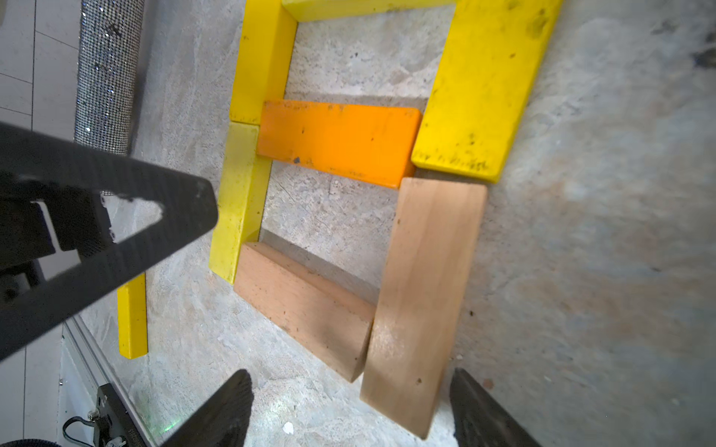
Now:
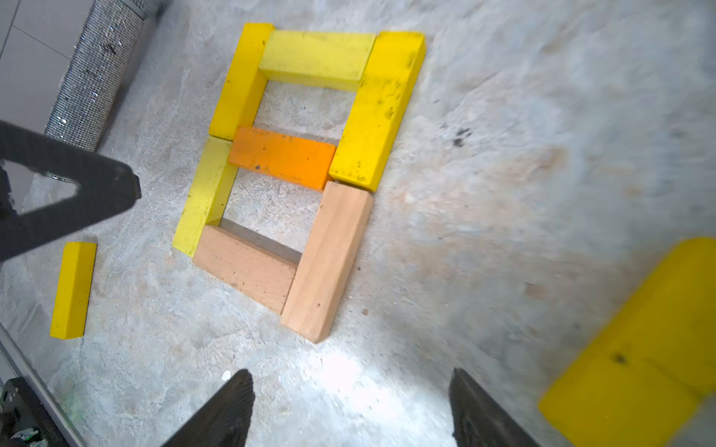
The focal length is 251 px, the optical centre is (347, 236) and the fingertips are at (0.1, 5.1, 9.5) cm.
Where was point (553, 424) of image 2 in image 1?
out of view
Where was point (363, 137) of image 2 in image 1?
[478, 85]
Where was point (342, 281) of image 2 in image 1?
[448, 339]
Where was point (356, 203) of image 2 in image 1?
[464, 210]
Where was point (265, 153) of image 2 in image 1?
[305, 137]
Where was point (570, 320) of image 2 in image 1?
out of view
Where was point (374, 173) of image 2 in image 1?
[505, 151]
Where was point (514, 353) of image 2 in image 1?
out of view
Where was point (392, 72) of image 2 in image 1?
out of view
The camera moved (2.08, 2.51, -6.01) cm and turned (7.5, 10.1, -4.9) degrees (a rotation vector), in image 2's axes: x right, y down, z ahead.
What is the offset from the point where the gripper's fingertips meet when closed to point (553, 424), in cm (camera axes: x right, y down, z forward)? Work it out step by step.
Same point in image 1: out of view, so can't triangulate
Estimated depth ≈ 10.5 cm
Right of the camera ≈ 8.7 cm
Down from the camera ≈ 7.3 cm
Offset = (right, down, depth) − fingertips = (8.7, 7.3, 10.5) − (0.1, 5.1, 9.5) = (8.6, 2.2, 1.0) cm
Between the fingers? no
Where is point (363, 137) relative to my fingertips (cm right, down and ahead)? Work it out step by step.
Same point in image 1: (478, 85)
Lens distortion: small
Without the rotation = (478, 85) rotated by (-7.5, -10.1, 4.9) degrees = (429, 144)
Disparity in x = 429 − 363 = 66 px
Pixels from centre = 429 − 347 = 82 px
Depth = (focal length × move right − pixels from centre × move ahead) ÷ disparity = (251 × 2.08 − 82 × (-6.01)) ÷ 66 = (522.08 − (-492.82)) ÷ 66 = 1014.9 ÷ 66 = 15.4 cm
Right of the camera ≈ 1.0 cm
Down from the camera ≈ -5.7 cm
Offset = (right, down, depth) − fingertips = (1.0, -5.7, 15.4) − (0.1, 5.1, 9.5) = (0.9, -10.8, 5.9) cm
Between the fingers? no
